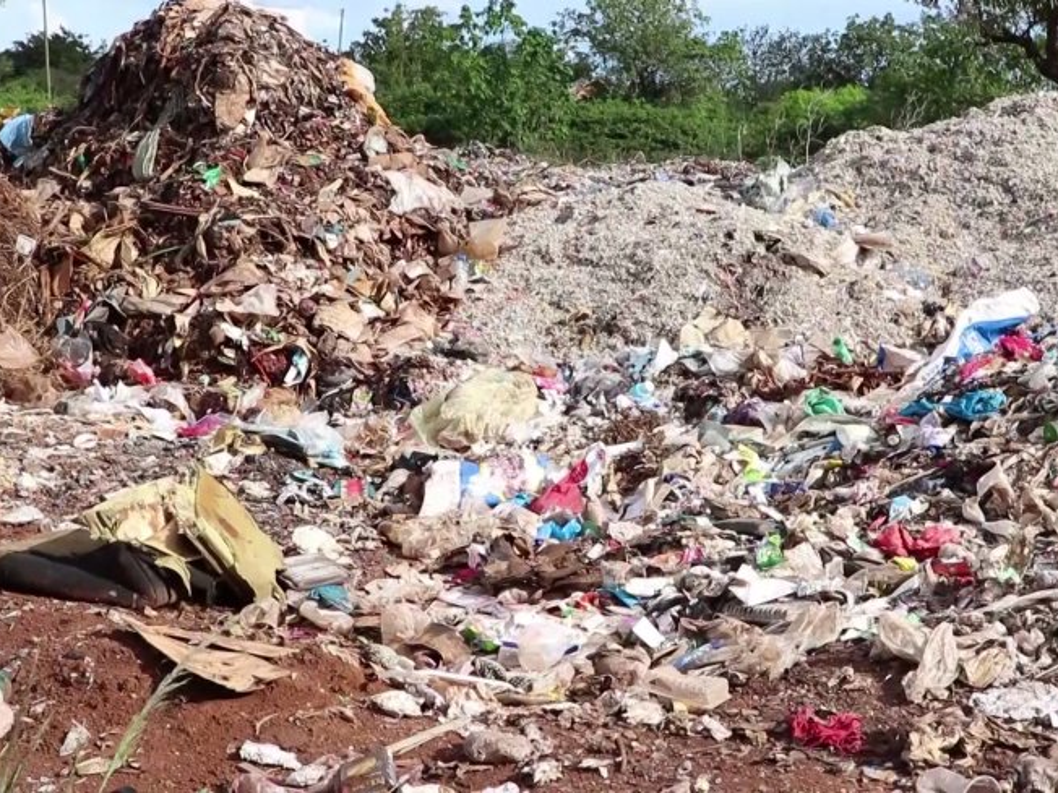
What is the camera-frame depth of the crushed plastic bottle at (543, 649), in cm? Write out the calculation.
Opposite edges: (502, 649), (570, 649)
Physical size parallel to the image plane ~ 19.1 cm
Size in pixels = 570 - 502 = 68 px
Focal length ~ 1370 px
Depth = focal length * physical size / size in pixels = 1370 * 19.1 / 68 = 384.8 cm
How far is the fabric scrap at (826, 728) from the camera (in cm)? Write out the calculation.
Opposite edges: (788, 726), (864, 735)
Physical size parallel to the image plane ~ 18.6 cm
Size in pixels = sqrt((864 - 788)**2 + (735 - 726)**2) = 77 px
Depth = focal length * physical size / size in pixels = 1370 * 18.6 / 77 = 330.9 cm
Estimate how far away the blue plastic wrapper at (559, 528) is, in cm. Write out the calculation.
Opposite edges: (536, 531), (583, 529)
Physical size parallel to the image plane ~ 17.2 cm
Size in pixels = sqrt((583 - 536)**2 + (531 - 529)**2) = 47 px
Depth = focal length * physical size / size in pixels = 1370 * 17.2 / 47 = 501.4 cm
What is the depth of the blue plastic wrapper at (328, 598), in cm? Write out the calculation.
Opposite edges: (310, 592), (352, 602)
Physical size parallel to the image plane ~ 13.2 cm
Size in pixels = sqrt((352 - 310)**2 + (602 - 592)**2) = 43 px
Depth = focal length * physical size / size in pixels = 1370 * 13.2 / 43 = 420.6 cm
